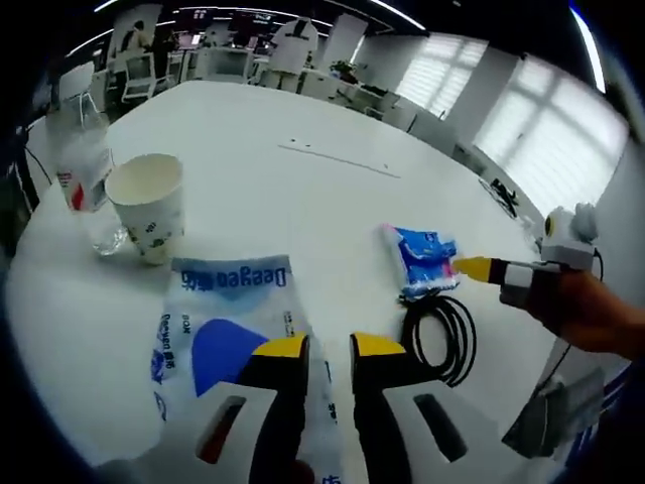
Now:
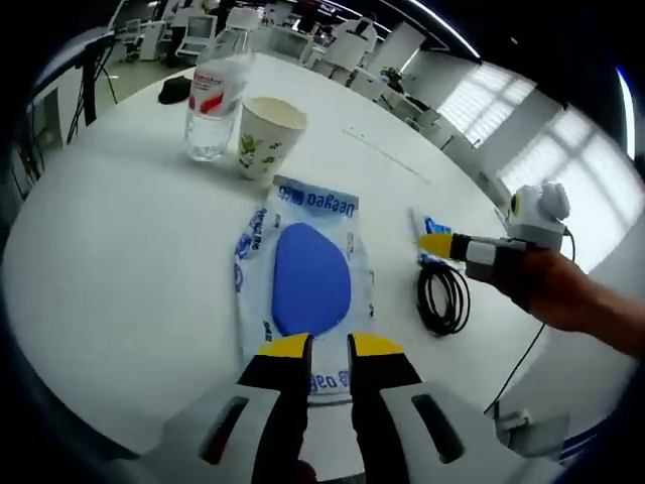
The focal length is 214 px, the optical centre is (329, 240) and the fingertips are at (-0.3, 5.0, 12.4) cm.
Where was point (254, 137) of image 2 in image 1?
[128, 225]
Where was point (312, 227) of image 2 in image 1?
[230, 320]
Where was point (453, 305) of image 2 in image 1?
[454, 343]
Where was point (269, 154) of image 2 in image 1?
[153, 237]
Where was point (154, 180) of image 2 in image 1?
[60, 300]
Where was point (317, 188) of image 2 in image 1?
[225, 262]
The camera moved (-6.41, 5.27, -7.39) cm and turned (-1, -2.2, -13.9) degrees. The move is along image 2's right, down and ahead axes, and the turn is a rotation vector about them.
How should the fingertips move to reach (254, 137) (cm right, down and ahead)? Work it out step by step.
Match in image 1: (128, 225)
Lens distortion: too large to triangulate
Depth ≈ 18.2 cm
Right of the camera ≈ -7.3 cm
Down from the camera ≈ -10.0 cm
From the fingertips = (right, down, depth) − fingertips = (-7.3, -10.0, 18.2) − (-0.3, 5.0, 12.4) = (-7.0, -15.0, 5.8) cm
Would closing now pinch that exact spot? no
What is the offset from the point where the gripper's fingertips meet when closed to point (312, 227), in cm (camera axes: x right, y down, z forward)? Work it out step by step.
Match in image 1: (230, 320)
Lens distortion: too large to triangulate
Depth ≈ 22.3 cm
Right of the camera = (x − centre x) × depth ÷ focal length = (312 − 329) × 22.3 ÷ 214 = -1.8 cm
Down from the camera = (y − centre y) × depth ÷ focal length = (227 − 240) × 22.3 ÷ 214 = -1.4 cm
From the fingertips = (right, down, depth) − fingertips = (-1.8, -1.4, 22.3) − (-0.3, 5.0, 12.4) = (-1.5, -6.4, 9.9) cm
Would closing now pinch that exact spot? no
